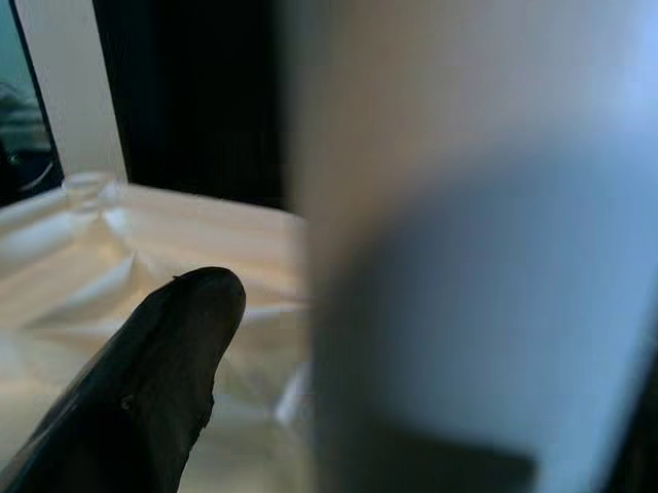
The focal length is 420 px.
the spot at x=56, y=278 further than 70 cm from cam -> no
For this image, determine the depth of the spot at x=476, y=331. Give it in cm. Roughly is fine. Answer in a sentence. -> Along the camera's viewing axis, the spot at x=476, y=331 is 5 cm out.
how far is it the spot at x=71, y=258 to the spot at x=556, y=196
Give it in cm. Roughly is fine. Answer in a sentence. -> The spot at x=71, y=258 and the spot at x=556, y=196 are 42 cm apart.
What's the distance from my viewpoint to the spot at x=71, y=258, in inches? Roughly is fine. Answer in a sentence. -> The camera is separated from the spot at x=71, y=258 by 15 in.
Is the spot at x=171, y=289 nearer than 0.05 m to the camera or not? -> no
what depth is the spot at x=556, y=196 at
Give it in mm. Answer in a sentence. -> The camera sees the spot at x=556, y=196 at a depth of 41 mm.
